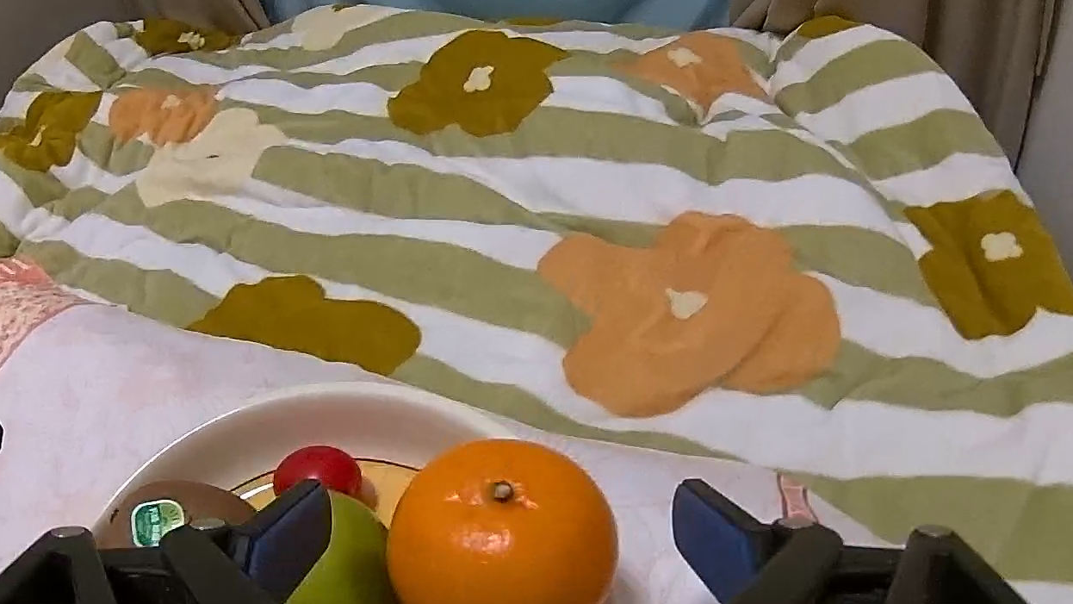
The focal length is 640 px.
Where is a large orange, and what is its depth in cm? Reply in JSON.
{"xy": [501, 547], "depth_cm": 14.4}
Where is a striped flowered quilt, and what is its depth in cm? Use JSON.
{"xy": [573, 221], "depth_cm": 65.1}
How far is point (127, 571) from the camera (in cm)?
7.9
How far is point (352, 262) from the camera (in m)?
0.650
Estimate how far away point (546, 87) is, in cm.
75.6
